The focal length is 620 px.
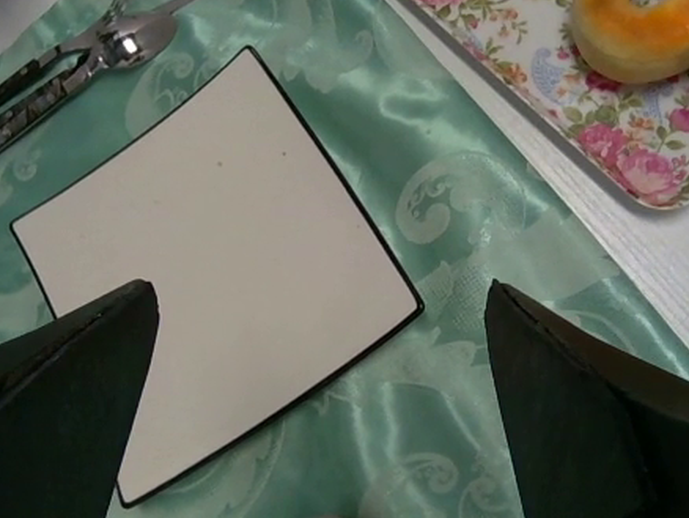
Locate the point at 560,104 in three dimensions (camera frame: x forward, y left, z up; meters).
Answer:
(0.363, -0.130, 0.092)

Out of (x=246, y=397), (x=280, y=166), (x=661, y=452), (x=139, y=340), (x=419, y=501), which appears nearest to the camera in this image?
(x=661, y=452)

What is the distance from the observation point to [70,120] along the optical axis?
0.462 meters

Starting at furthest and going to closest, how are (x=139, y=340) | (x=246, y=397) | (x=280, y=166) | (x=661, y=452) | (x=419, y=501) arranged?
1. (x=280, y=166)
2. (x=246, y=397)
3. (x=419, y=501)
4. (x=139, y=340)
5. (x=661, y=452)

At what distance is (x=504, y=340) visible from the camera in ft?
0.456

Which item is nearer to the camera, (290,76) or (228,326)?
(228,326)

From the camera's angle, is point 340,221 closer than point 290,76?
Yes

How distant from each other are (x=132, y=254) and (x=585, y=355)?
35.7cm

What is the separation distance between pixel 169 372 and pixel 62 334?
0.295 meters

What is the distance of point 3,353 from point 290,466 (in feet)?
0.951

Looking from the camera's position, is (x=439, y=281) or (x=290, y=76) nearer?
(x=439, y=281)

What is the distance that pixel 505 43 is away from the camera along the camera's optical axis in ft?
1.244

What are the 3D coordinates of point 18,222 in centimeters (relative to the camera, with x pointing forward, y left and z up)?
(42.9, 22.9, 2.5)

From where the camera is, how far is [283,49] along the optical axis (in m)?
0.418

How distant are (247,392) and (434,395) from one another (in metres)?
0.110

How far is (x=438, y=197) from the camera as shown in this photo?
1.206 feet

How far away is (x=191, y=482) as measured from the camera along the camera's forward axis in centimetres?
38.0

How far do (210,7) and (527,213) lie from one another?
0.904 ft

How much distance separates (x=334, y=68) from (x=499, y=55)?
0.350 ft

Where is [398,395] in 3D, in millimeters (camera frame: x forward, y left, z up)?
(354, -31, -77)

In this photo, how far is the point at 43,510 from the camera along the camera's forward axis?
0.092 metres

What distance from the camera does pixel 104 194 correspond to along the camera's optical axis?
0.423 m

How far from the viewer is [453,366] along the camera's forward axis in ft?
1.147
